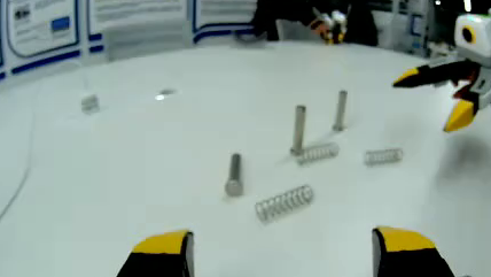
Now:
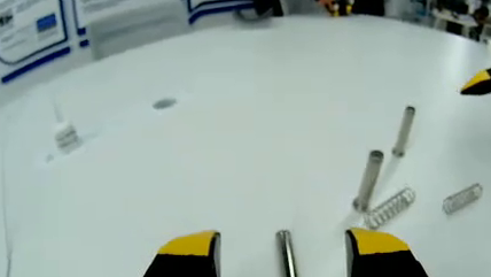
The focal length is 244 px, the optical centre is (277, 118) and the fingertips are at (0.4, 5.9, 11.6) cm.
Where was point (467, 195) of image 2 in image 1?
[389, 156]
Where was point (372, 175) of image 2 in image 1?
[300, 124]
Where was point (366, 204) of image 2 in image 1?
[300, 150]
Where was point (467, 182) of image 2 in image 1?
[390, 146]
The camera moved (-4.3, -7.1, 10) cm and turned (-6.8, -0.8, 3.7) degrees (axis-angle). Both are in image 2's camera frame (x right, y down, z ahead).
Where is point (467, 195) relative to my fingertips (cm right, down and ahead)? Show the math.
In image 1: (389, 156)
Lens distortion: too large to triangulate
Depth by eye: about 17.7 cm
Right of the camera: about 18.6 cm
Down from the camera: about 7.6 cm
Offset = (right, down, depth) - fingertips = (18.6, 7.6, 17.7) - (0.4, 5.9, 11.6) = (18.2, 1.7, 6.1) cm
Would closing now pinch that exact spot? no
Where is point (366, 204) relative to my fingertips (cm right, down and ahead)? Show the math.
In image 1: (300, 150)
Lens distortion: too large to triangulate
Depth by eye: about 18.5 cm
Right of the camera: about 7.4 cm
Down from the camera: about 7.1 cm
Offset = (right, down, depth) - fingertips = (7.4, 7.1, 18.5) - (0.4, 5.9, 11.6) = (7.0, 1.2, 6.9) cm
Would closing now pinch that exact spot? no
